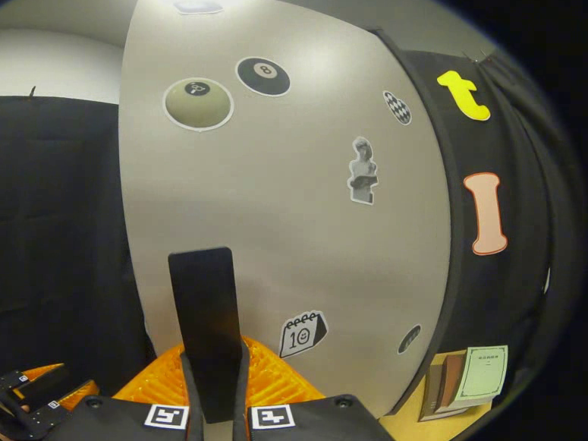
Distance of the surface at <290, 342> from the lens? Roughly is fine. Around 6 in
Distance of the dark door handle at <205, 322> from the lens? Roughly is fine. Around 4 in
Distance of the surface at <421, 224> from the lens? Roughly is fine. Around 9 in
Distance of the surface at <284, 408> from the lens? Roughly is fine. Around 2 in
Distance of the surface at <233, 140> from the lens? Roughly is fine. Around 6 in
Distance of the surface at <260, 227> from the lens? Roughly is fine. Around 6 in
